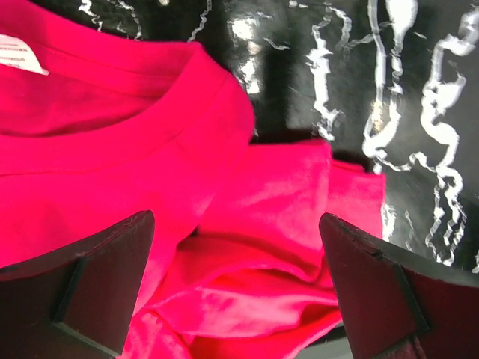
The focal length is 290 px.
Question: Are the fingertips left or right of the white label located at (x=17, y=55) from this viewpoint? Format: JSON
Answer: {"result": "right"}

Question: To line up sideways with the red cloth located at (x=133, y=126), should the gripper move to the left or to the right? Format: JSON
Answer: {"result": "left"}

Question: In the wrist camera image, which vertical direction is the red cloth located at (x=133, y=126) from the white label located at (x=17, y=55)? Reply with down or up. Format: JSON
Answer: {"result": "down"}

